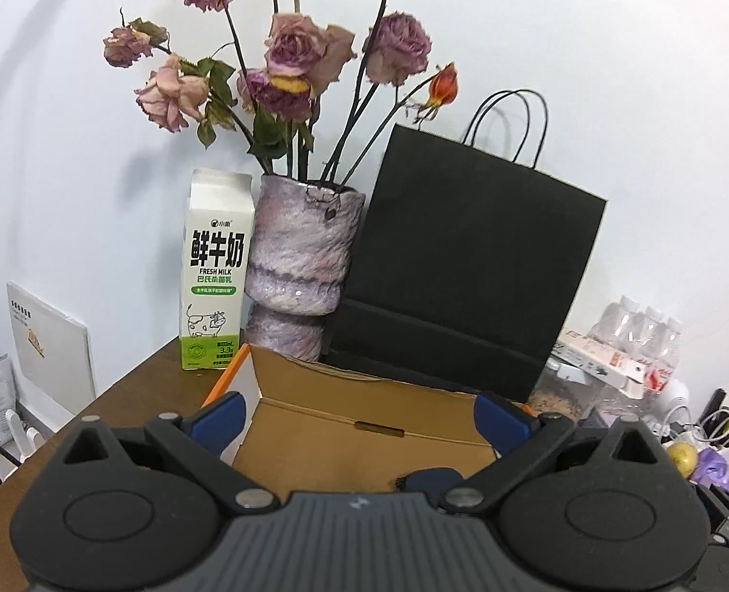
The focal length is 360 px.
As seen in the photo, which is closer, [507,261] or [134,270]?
[507,261]

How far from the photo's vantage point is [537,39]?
36.5 centimetres

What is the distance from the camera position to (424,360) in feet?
1.332

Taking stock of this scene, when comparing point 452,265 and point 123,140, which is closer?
point 452,265

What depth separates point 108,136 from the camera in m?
0.490

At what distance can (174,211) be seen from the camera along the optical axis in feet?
1.694

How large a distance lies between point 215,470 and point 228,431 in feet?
0.174

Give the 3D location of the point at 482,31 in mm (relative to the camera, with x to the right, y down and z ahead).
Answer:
(163, -367, 376)

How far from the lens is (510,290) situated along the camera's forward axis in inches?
14.45

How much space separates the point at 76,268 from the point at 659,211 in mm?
1092

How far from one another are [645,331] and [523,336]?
0.277 metres

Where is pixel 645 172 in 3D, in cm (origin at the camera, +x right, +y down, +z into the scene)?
(42.4, -19.0, 39.3)

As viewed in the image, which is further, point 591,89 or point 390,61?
point 591,89

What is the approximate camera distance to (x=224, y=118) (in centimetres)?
32.1

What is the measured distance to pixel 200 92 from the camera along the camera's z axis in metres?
0.265

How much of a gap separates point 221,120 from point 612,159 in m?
0.512

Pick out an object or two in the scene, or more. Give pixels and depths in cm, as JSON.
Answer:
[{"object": "milk carton", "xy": [214, 278], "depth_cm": 36.8}]

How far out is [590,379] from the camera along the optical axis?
1.241ft
